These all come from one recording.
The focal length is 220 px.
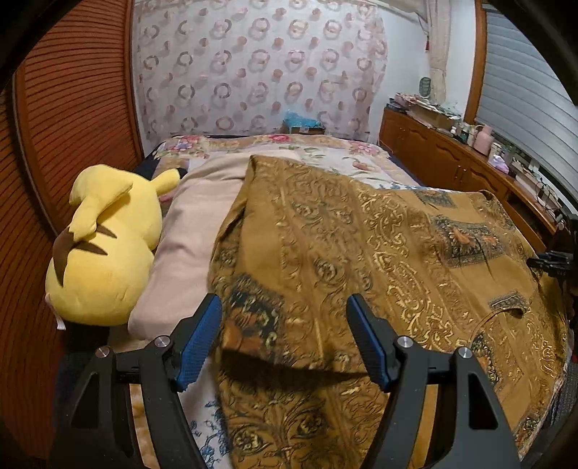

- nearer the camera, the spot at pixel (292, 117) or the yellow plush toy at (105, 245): the yellow plush toy at (105, 245)
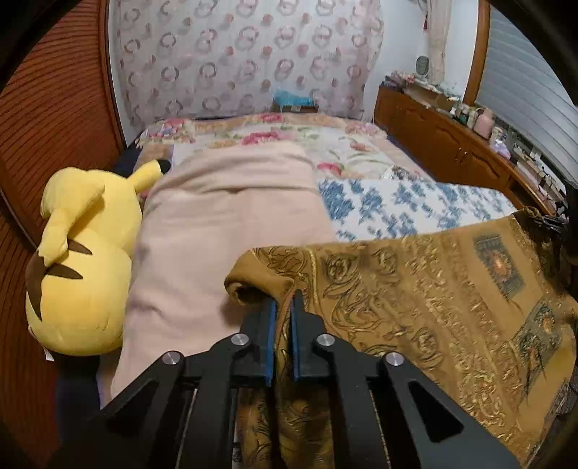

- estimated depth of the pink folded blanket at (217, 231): 0.16 m
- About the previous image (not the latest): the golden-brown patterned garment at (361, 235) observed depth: 0.22 m
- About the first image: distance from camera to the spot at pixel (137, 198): 0.42 m
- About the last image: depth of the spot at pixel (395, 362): 0.06 m
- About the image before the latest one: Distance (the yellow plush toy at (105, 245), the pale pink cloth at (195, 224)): 0.26 m
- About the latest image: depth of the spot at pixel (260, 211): 0.17 m
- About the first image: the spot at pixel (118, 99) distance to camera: 0.62 m
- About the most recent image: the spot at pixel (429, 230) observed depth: 0.22 m
